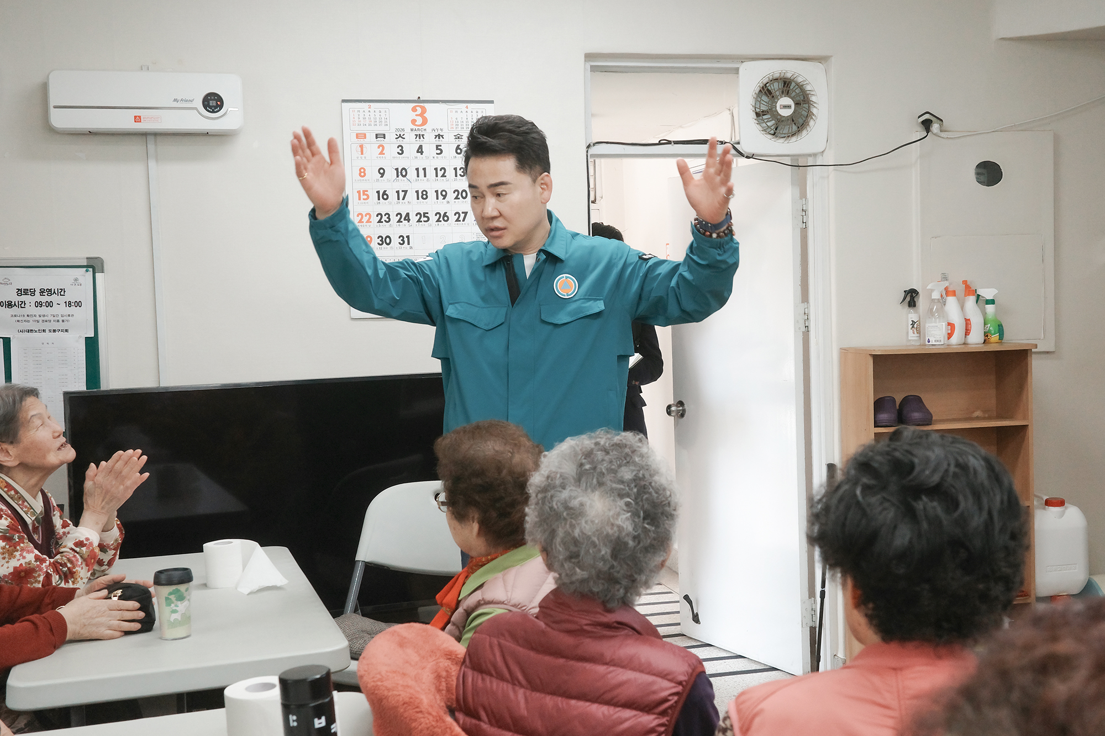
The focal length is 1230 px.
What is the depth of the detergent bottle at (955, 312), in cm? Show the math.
Endpoints: (952, 289), (957, 345)
Physical size ≈ 21.6 cm
Size in the image = √((957 - 952)² + (345 - 289)²) = 56 px
Depth = focal length × physical size / size in the image = 1230 × 21.6 / 56 = 474.4 cm
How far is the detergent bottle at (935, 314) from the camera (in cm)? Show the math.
Endpoints: (936, 282), (935, 346)
Physical size ≈ 24.4 cm
Size in the image = √((936 - 935)² + (346 - 282)²) = 64 px
Depth = focal length × physical size / size in the image = 1230 × 24.4 / 64 = 468.9 cm
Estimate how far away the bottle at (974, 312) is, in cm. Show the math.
Endpoints: (965, 280), (970, 344)
Physical size ≈ 25.0 cm
Size in the image = √((970 - 965)² + (344 - 280)²) = 64 px
Depth = focal length × physical size / size in the image = 1230 × 25.0 / 64 = 480.5 cm
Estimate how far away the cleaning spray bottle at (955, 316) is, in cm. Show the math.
Endpoints: (951, 288), (956, 345)
Physical size ≈ 21.7 cm
Size in the image = √((956 - 951)² + (345 - 288)²) = 57 px
Depth = focal length × physical size / size in the image = 1230 × 21.7 / 57 = 468.3 cm
